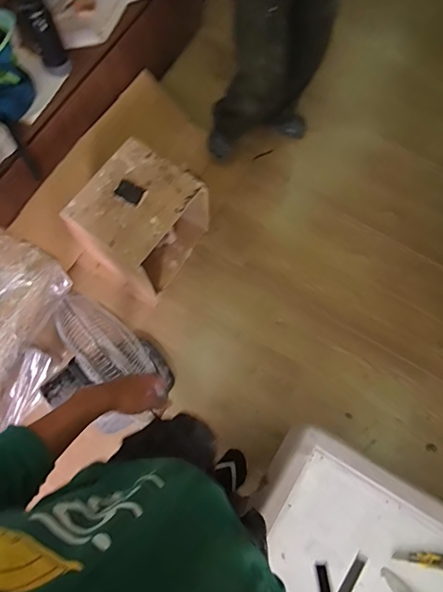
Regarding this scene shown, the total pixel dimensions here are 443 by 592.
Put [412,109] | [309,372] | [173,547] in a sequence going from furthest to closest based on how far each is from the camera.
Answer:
[412,109]
[309,372]
[173,547]

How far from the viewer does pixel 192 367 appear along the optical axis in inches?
58.65

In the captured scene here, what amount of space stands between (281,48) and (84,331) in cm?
92.4

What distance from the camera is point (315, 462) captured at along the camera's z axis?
1.106 meters

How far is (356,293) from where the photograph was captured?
1.565m

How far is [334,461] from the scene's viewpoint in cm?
110.5

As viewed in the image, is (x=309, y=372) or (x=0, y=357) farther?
(x=309, y=372)

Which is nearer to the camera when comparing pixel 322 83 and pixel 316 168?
pixel 316 168

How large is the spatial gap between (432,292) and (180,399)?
38.14 inches

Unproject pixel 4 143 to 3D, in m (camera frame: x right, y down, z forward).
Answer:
(-0.636, -0.446, 1.262)

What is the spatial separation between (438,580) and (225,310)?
0.964 m

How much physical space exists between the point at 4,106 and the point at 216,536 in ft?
4.273

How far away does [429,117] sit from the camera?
1938 mm

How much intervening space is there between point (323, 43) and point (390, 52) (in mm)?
1104

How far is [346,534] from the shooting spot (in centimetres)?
105.9

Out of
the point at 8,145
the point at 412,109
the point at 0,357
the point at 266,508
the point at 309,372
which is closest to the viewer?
the point at 0,357

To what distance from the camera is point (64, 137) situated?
147.5 cm

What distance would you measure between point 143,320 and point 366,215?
95.5 cm

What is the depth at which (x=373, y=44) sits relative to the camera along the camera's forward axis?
2.168 metres

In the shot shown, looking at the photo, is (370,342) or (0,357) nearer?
(0,357)

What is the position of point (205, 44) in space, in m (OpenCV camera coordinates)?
(-0.065, -0.998, 1.710)

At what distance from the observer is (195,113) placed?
5.623 ft

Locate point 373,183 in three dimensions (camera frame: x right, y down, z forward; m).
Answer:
(0.624, -0.462, 1.753)
